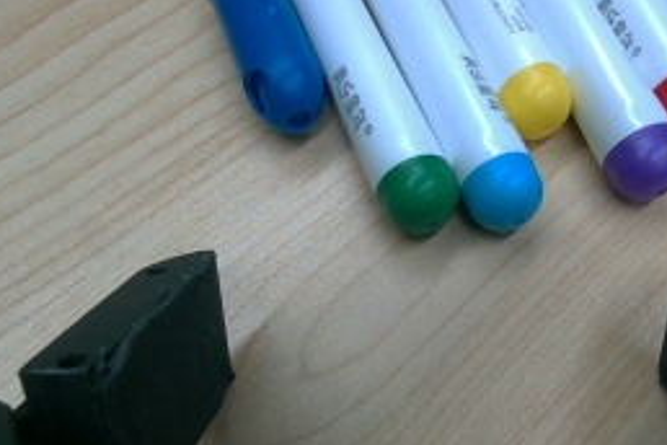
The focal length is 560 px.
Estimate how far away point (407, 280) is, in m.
0.11
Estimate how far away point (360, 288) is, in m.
0.11
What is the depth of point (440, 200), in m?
0.10
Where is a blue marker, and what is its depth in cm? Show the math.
Pixel: (264, 29)
Edges: (240, 71), (310, 44)
Apparent size = sqrt((310 - 240)**2 + (71 - 44)**2) = 75 px
Physical size ~ 1.5 cm
Distance from the camera = focal length * physical size / apparent size = 560 * 1.5 / 75 = 11.2 cm
